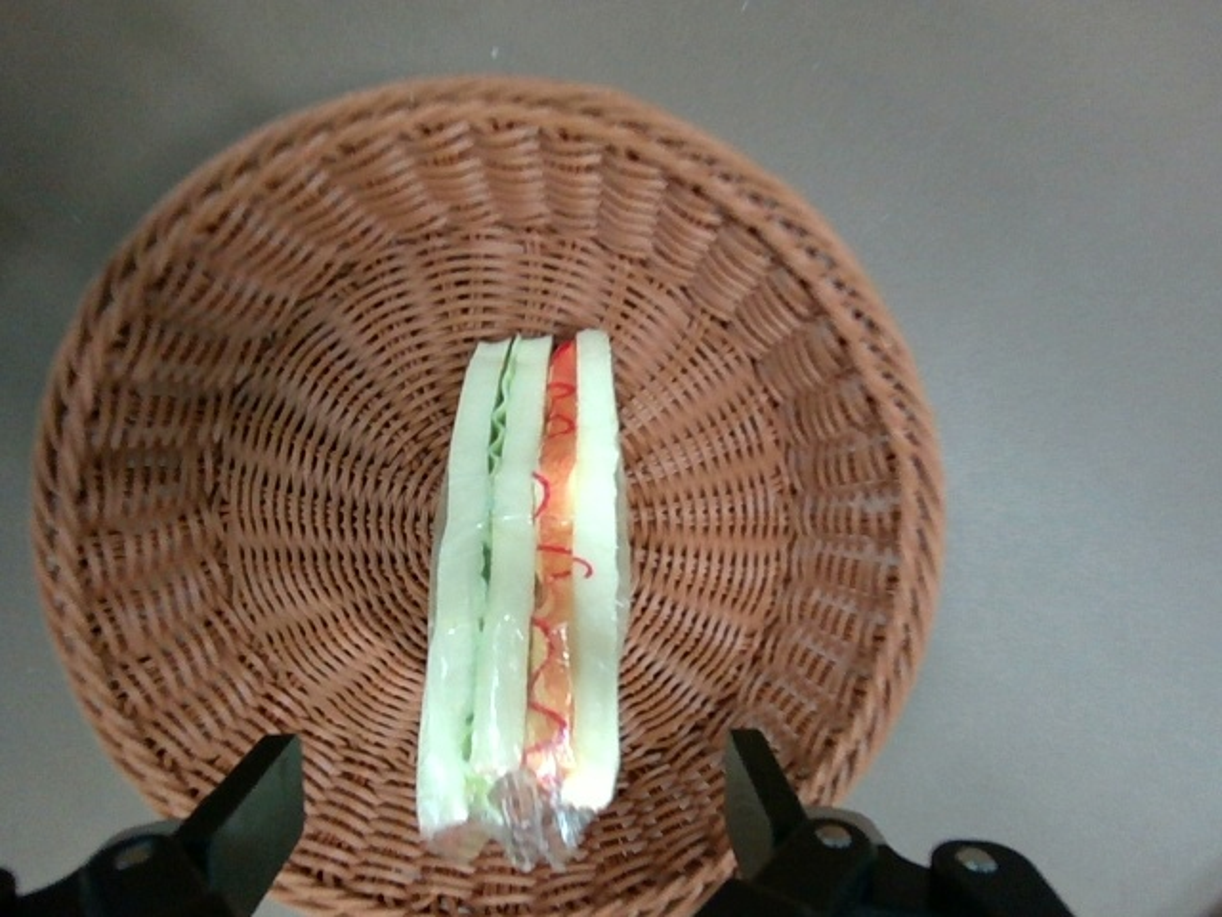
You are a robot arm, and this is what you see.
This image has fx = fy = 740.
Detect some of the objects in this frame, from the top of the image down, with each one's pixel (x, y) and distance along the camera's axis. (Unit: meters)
- brown wicker basket: [247, 411], 0.269 m
- wrapped sandwich: [520, 719], 0.178 m

